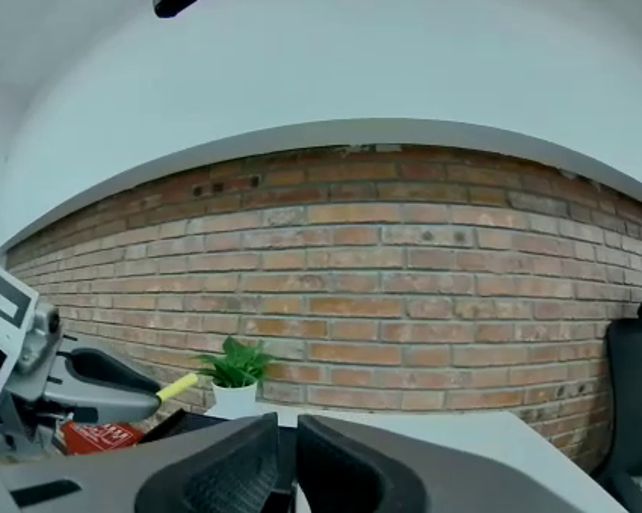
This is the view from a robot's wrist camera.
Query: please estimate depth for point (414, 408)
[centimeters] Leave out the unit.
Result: 49.6
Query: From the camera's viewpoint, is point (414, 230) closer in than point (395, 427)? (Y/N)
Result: N
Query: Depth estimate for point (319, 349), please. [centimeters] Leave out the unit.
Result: 54.6
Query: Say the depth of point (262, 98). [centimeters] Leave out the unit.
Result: 52.5
